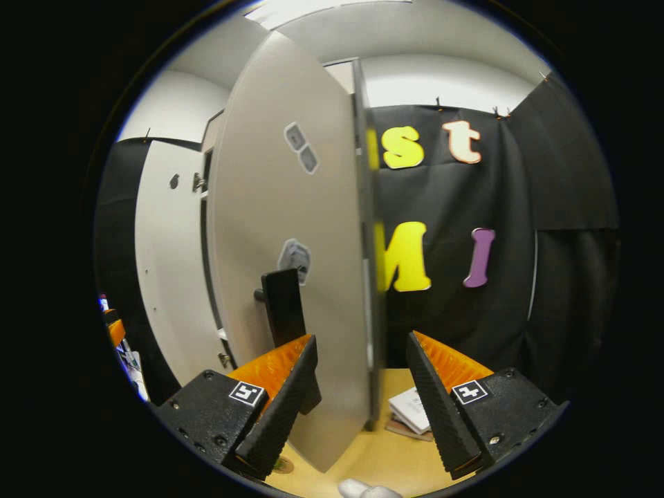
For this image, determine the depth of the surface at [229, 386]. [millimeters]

63 millimeters

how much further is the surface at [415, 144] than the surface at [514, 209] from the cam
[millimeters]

163 millimeters

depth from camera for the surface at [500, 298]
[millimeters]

658 millimeters

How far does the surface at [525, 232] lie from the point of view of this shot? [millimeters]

599 millimeters

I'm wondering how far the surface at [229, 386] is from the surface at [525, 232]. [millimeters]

1047 millimeters

